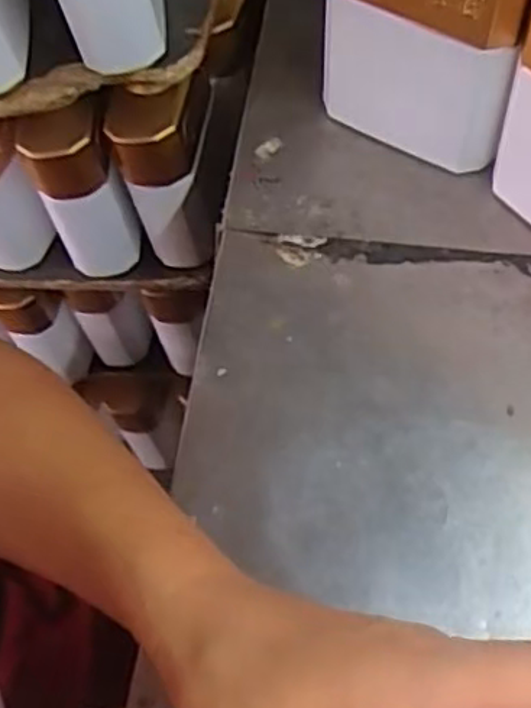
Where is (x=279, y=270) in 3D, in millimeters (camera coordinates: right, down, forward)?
(8, -47, 461)

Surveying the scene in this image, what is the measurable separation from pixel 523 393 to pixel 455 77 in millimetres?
176

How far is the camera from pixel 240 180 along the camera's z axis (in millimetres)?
497

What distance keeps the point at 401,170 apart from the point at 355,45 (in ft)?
0.249

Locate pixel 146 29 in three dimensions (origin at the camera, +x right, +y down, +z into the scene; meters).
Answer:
(-0.072, -0.197, 0.509)

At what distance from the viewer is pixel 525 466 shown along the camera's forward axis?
38.4cm

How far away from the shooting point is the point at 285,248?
0.467 meters

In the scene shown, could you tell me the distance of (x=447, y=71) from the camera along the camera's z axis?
1.463 ft

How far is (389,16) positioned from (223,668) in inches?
13.52

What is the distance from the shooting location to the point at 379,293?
1.469ft

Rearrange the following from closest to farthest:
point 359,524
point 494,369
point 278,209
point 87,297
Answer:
point 359,524, point 494,369, point 278,209, point 87,297

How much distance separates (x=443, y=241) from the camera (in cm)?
46.5

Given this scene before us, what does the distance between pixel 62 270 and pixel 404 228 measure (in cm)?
32.4

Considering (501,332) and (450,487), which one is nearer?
(450,487)

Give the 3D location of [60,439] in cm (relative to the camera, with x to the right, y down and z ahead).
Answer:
(-8.0, 3.3, 33.4)

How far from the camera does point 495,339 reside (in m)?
0.427

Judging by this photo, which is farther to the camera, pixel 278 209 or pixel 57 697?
pixel 278 209

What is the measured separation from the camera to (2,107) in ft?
1.755

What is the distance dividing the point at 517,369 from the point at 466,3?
180mm

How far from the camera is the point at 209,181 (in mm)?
628

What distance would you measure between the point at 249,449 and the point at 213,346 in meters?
0.062

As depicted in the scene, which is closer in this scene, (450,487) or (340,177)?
(450,487)

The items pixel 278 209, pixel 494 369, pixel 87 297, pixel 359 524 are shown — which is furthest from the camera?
pixel 87 297
